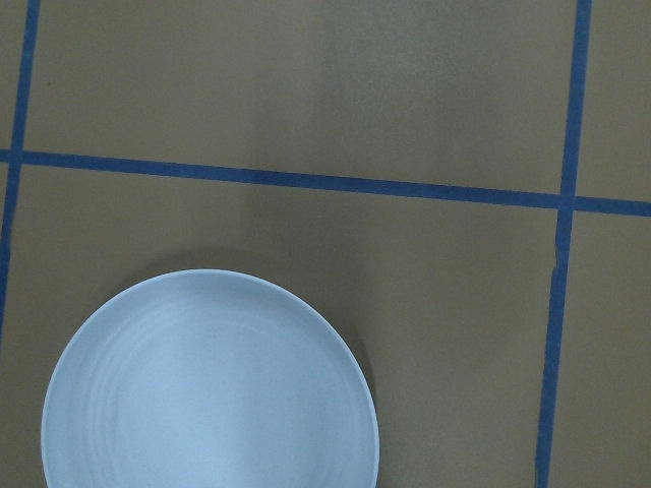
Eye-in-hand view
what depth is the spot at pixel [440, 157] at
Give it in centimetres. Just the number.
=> 33.4
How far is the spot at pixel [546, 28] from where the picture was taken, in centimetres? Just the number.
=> 33.0
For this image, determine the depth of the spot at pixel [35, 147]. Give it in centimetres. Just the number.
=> 35.8
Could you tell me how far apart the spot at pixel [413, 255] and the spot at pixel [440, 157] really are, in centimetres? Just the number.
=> 7.3
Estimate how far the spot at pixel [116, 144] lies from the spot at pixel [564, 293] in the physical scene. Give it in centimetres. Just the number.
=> 34.1
